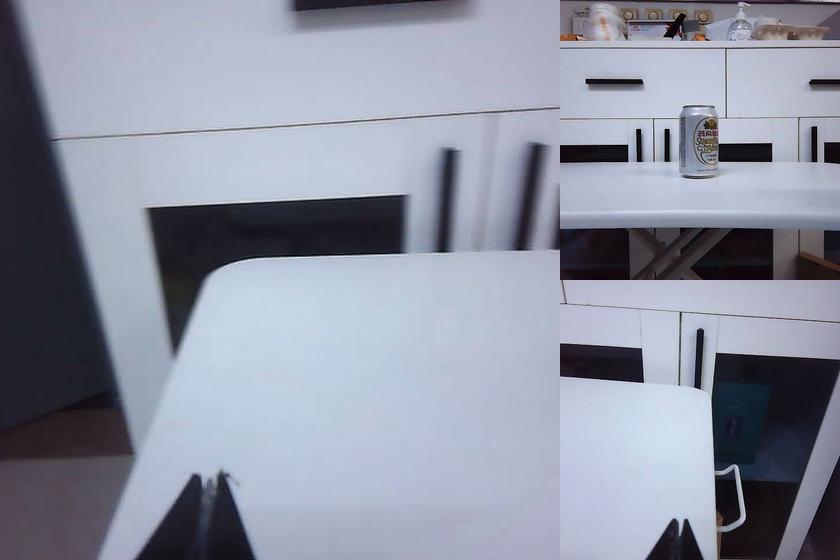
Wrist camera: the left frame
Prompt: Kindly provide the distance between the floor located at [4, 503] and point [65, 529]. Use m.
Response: 0.176 m.

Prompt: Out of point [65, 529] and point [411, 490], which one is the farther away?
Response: Point [65, 529].

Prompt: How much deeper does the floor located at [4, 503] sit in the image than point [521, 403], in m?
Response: 0.845 m.

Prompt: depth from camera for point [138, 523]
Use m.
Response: 0.243 m.

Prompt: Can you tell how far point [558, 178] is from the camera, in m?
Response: 0.504 m.

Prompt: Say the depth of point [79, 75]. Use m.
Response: 0.466 m.

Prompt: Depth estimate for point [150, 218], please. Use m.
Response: 0.529 m.

